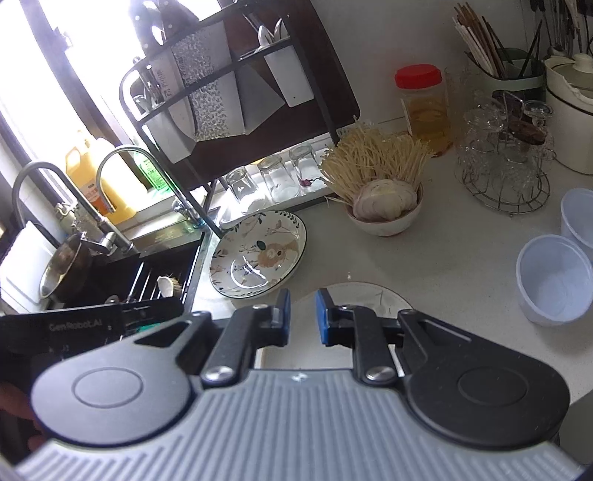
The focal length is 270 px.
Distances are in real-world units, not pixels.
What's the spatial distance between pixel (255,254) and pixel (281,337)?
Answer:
390 millimeters.
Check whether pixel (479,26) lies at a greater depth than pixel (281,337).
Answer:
Yes.
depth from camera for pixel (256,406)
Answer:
45 millimeters.
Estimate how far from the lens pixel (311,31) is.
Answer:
390 millimeters.
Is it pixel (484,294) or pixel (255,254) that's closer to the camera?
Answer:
Pixel (484,294).
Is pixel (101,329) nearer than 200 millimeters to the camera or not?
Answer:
Yes.
